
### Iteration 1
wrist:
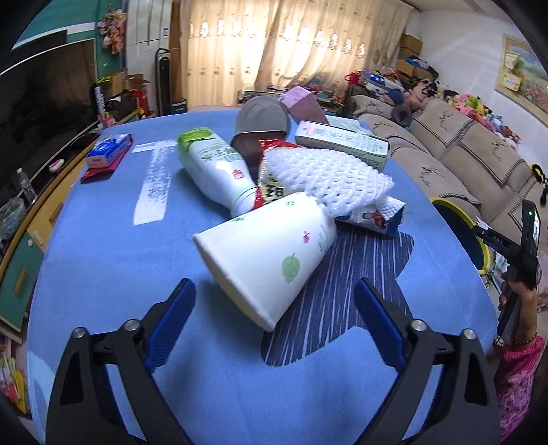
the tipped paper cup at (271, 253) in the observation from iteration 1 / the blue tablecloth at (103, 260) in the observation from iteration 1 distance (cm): 18.3

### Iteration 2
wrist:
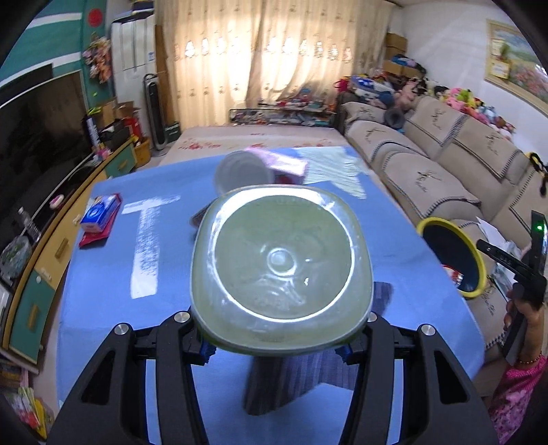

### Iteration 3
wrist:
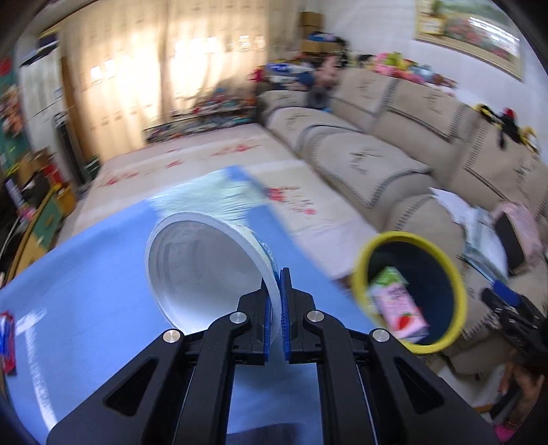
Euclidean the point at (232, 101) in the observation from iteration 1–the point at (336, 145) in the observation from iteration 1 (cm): 281.4
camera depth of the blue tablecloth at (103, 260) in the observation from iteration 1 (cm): 16.7

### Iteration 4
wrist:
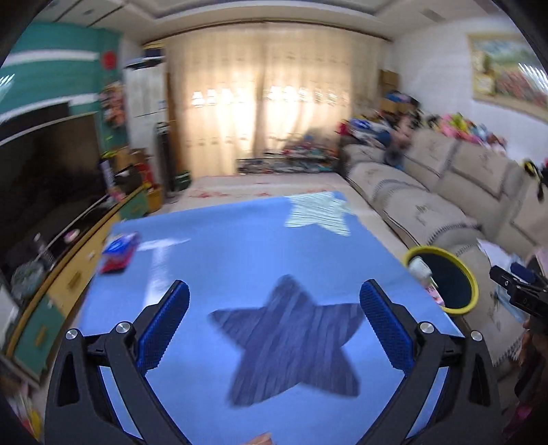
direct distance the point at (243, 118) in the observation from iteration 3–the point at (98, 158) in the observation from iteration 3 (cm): 187.9
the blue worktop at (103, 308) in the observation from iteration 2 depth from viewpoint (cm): 19.0
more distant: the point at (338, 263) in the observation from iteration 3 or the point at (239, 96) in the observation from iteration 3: point at (239, 96) in the observation from iteration 3
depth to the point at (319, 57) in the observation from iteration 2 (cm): 203.2
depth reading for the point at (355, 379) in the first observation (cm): 12.8
